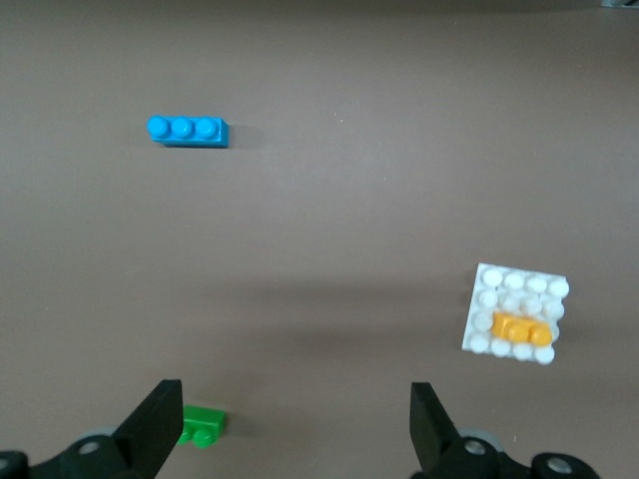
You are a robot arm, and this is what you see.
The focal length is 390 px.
the green brick located at (203, 427) depth from viewpoint: 53.8 cm.
measured distance the spot at pixel (567, 413) to the green brick located at (203, 427): 53.6 cm.
the spot at pixel (59, 115) depth: 54.5 cm.
